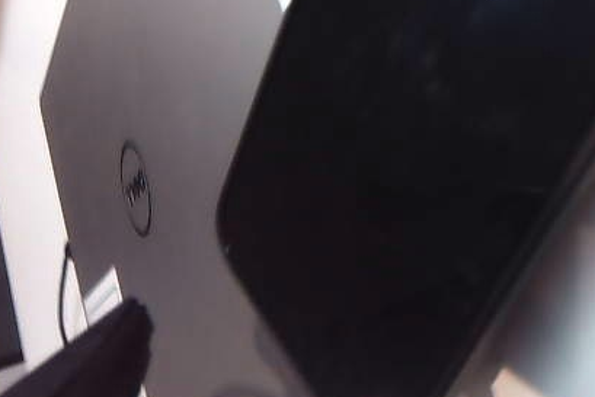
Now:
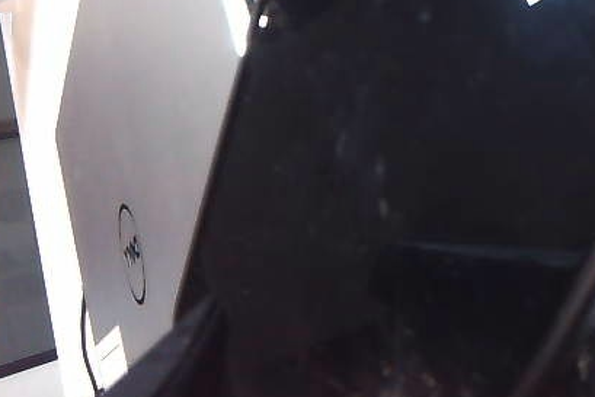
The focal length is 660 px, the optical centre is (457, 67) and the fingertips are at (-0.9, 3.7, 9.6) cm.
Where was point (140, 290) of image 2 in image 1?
[145, 221]
